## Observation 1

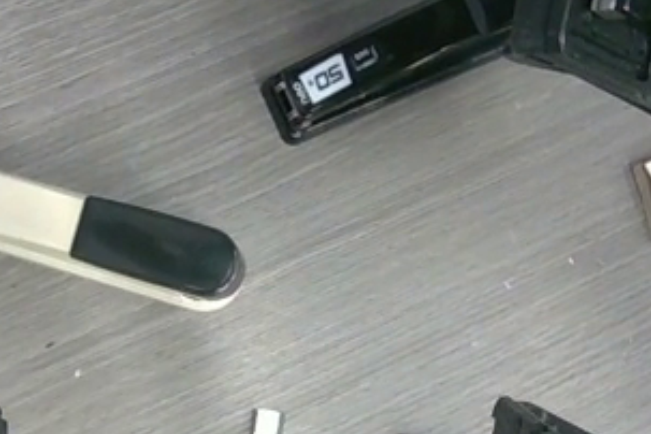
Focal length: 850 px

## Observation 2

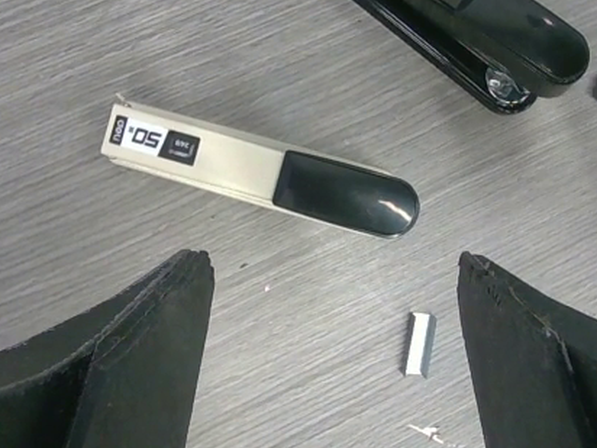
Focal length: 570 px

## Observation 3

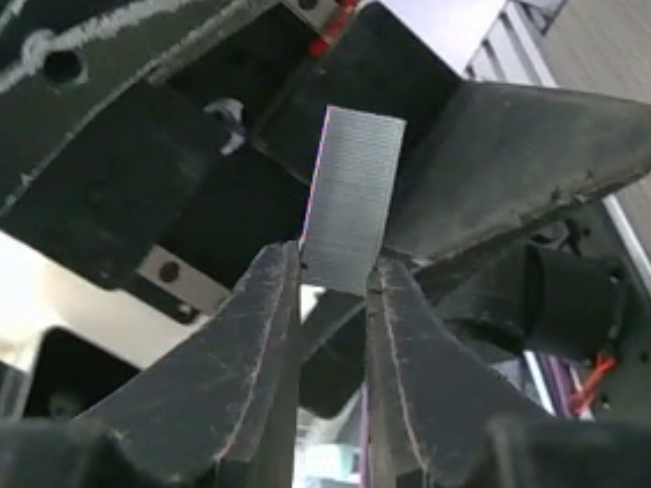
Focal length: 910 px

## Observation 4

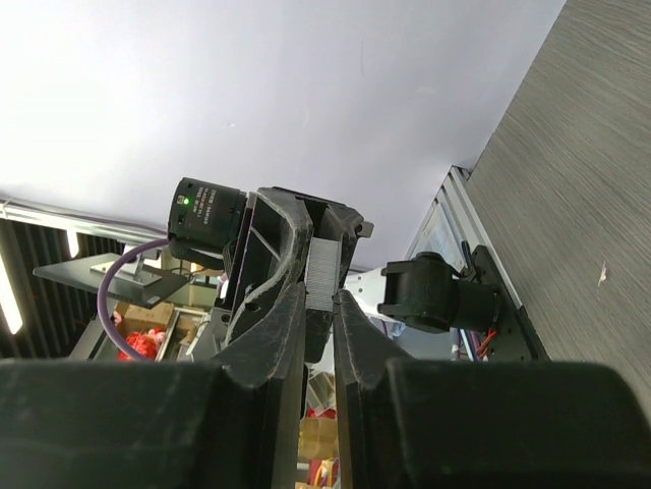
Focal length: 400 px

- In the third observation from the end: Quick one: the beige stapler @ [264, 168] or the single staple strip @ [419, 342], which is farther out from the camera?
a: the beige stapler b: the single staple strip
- b
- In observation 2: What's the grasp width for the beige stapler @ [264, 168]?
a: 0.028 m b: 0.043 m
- a
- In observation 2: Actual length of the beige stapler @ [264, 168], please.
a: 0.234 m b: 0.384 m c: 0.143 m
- c
